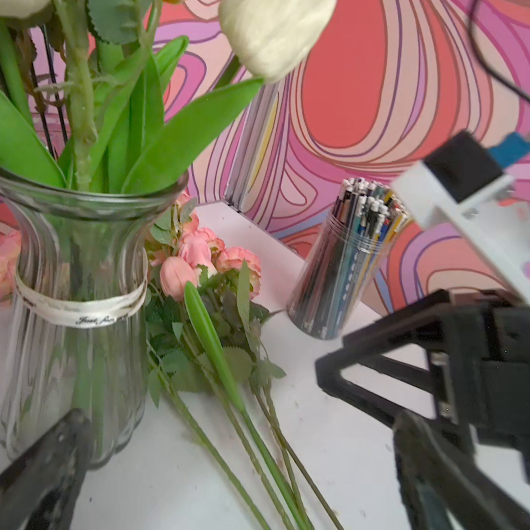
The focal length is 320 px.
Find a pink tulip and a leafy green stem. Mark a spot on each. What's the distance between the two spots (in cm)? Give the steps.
Pink tulip: at (175, 275), depth ~ 32.9 cm
Leafy green stem: at (0, 37), depth ~ 11.2 cm
Difference in the image plane ~ 9.9 cm
Depth difference = 32.9 - 11.2 = 21.7 cm
Straight-line distance = sqrt(difference in the image plane**2 + depth difference**2) = sqrt(9.9**2 + 21.7**2) = 23.9 cm
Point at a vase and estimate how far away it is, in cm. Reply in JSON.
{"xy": [76, 362], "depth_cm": 19.7}
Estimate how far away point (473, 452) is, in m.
0.14
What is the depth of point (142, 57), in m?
0.13
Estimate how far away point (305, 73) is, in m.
0.60
